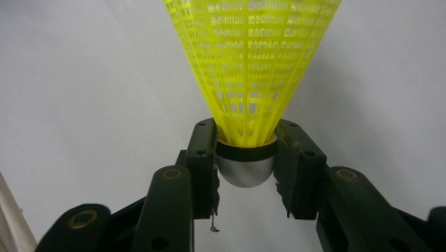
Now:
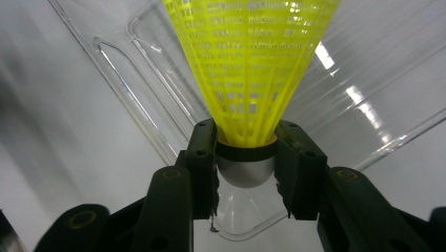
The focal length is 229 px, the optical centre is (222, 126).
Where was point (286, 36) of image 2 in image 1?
moved
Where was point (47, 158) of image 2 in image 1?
out of view
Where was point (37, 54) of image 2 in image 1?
out of view
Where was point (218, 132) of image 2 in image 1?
on the gripper
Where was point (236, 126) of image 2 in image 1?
moved
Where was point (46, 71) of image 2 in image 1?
out of view
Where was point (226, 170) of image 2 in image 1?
on the gripper
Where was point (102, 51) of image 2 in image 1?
out of view
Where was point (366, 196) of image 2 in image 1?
on the gripper
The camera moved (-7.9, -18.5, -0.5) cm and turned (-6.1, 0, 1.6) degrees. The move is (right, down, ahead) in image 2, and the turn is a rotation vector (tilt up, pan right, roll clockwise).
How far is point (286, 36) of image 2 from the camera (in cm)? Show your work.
Match in image 1: it moved, so can't triangulate
Estimated depth ≈ 6.6 cm
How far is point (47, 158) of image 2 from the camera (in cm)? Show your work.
Match in image 1: out of view, so can't triangulate
Estimated depth ≈ 19.2 cm
